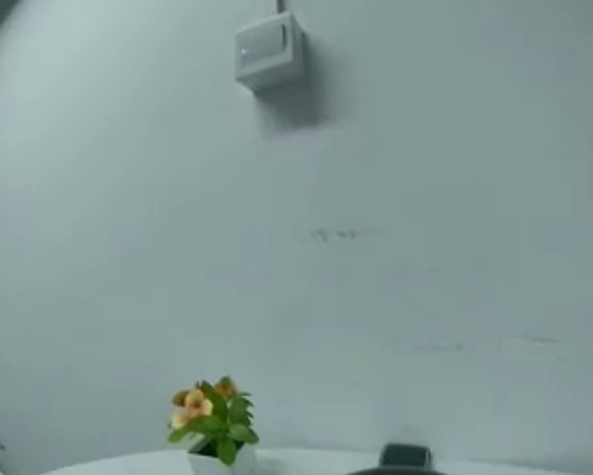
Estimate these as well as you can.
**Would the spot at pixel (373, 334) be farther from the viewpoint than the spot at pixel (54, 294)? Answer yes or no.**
No

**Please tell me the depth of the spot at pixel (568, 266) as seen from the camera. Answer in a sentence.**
In this image, the depth of the spot at pixel (568, 266) is roughly 303 mm.

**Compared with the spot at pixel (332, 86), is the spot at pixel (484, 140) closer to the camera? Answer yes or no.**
Yes

